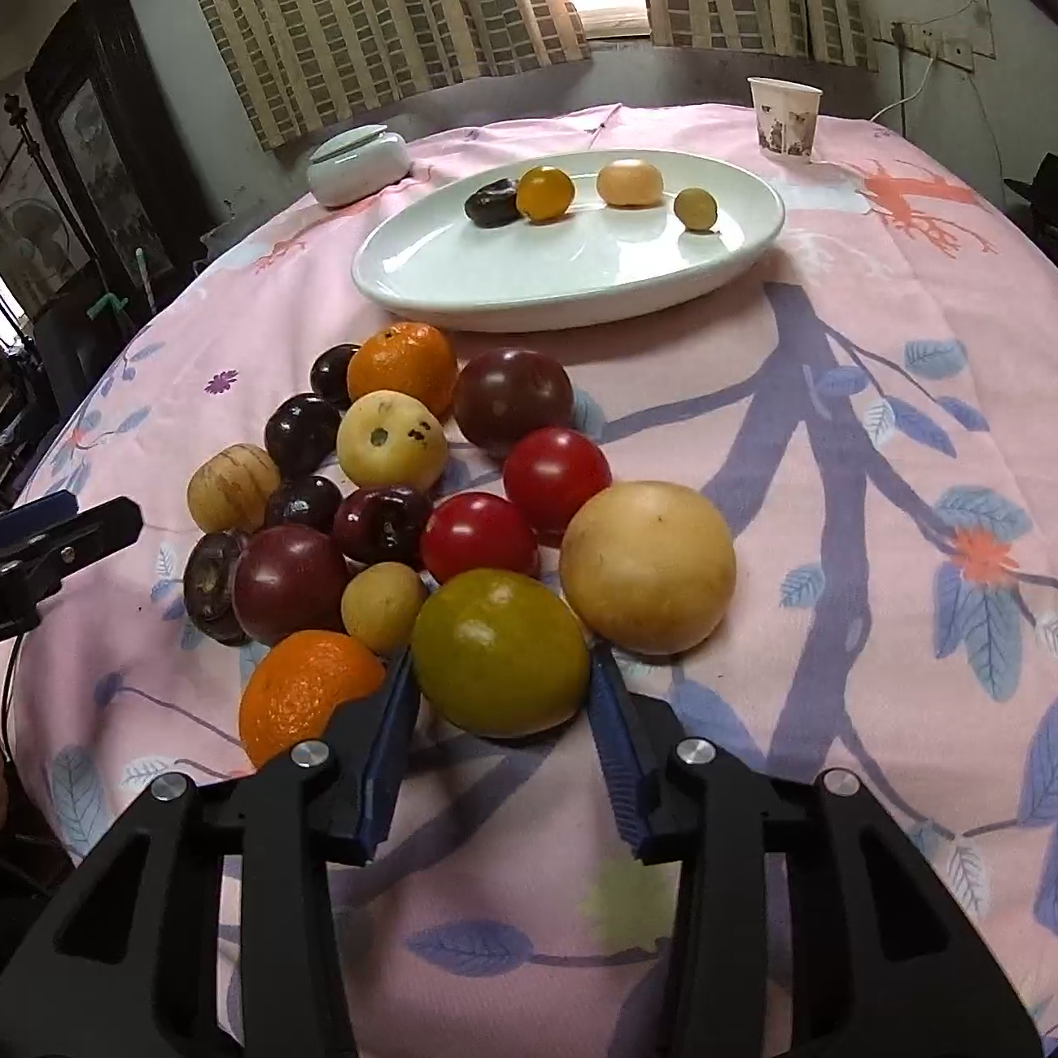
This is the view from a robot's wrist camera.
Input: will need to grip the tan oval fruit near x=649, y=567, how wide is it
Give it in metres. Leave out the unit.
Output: 0.043
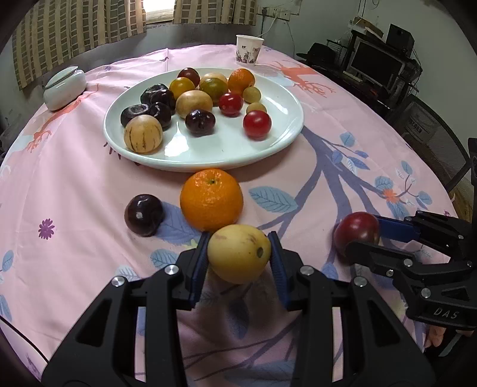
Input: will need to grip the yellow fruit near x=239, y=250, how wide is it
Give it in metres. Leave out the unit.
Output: 0.036
